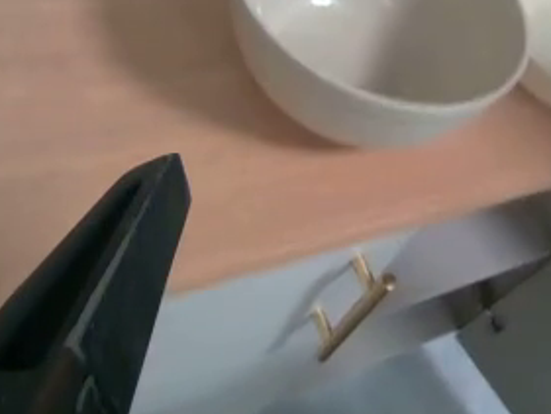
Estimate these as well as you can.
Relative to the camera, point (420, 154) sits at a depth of thirty-three centimetres.
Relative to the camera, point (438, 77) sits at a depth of thirty-two centimetres.
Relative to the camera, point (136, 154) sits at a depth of twenty-seven centimetres.
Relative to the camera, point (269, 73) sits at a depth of twenty-six centimetres.
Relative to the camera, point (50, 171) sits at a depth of twenty-six centimetres.
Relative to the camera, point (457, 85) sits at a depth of thirty centimetres.
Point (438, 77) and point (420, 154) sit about four centimetres from each other.
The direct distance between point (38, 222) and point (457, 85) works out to nineteen centimetres.
